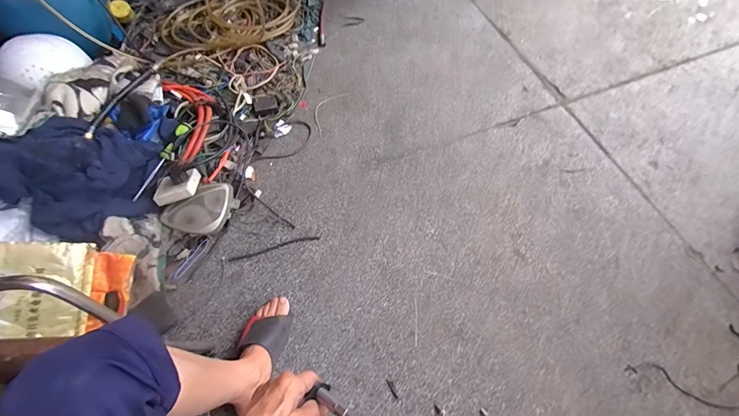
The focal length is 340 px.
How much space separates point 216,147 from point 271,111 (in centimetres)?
20.1

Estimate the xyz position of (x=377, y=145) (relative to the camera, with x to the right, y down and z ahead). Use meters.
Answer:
(0.023, -0.176, 0.956)

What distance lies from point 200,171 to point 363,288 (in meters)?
0.494

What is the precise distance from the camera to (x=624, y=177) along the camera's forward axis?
865mm

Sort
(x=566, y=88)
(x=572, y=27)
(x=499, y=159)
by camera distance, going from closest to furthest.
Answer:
1. (x=499, y=159)
2. (x=566, y=88)
3. (x=572, y=27)

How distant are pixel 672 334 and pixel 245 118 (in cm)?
113.9

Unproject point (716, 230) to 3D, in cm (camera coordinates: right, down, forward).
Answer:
(81.1, 5.2, 79.7)

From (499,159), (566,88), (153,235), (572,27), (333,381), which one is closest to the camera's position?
(333,381)

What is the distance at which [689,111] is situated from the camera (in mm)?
953

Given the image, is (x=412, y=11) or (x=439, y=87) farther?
(x=412, y=11)

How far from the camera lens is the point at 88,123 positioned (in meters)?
0.833

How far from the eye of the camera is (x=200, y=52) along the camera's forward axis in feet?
3.525

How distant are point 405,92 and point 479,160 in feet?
1.039

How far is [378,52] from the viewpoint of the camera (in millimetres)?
1138

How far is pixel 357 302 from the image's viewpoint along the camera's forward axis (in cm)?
76.8

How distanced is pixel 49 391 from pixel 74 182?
627 mm

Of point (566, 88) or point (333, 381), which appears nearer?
point (333, 381)

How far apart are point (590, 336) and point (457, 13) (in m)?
1.075

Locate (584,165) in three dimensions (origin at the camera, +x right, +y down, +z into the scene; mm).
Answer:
(562, -111, 890)

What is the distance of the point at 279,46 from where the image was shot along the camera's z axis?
1.105 metres

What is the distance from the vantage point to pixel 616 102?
0.978m

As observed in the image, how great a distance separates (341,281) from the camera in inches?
31.23
